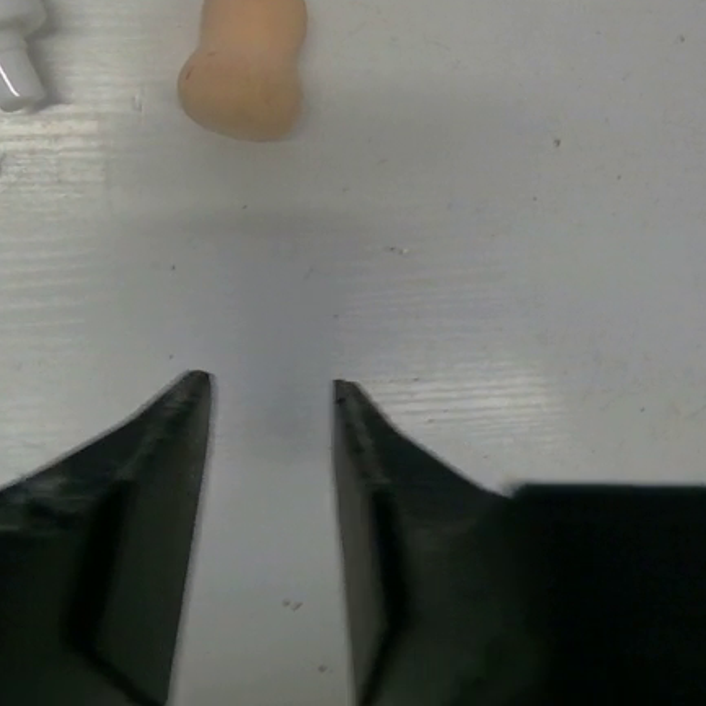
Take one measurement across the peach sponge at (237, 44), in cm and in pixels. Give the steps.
Real size ≈ 3.2 cm
Edges: (200, 42), (302, 48)
Apparent size = √((302 - 200)² + (48 - 42)²) = 102 px
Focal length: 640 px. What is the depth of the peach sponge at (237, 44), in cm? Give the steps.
Distance = focal length · real size / apparent size = 640 · 3.2 / 102 = 20.1 cm
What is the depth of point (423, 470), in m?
0.090
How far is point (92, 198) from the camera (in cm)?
21.9
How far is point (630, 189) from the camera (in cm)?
26.3
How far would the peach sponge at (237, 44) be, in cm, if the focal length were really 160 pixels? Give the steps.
Distance = focal length · real size / apparent size = 160 · 3.2 / 102 = 5.0 cm
